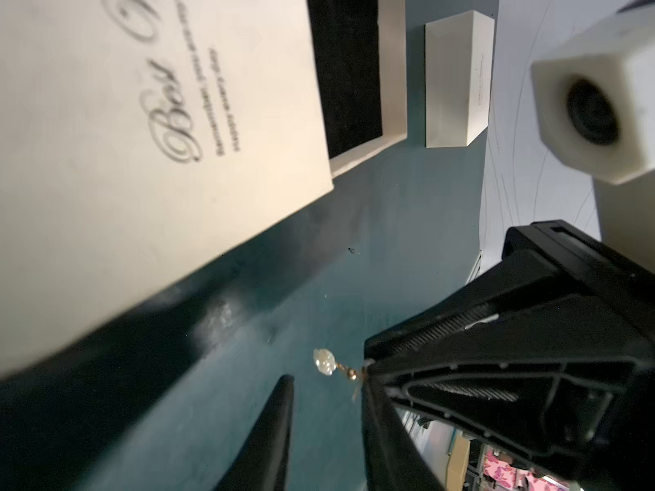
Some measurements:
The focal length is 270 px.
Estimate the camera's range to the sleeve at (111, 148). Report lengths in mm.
41 millimetres

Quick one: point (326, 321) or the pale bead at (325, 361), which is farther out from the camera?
point (326, 321)

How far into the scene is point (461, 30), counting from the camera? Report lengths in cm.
19.9 centimetres

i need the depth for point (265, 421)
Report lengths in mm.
74 millimetres

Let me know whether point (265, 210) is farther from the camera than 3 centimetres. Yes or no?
yes

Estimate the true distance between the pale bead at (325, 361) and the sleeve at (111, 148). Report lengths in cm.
11.0 centimetres

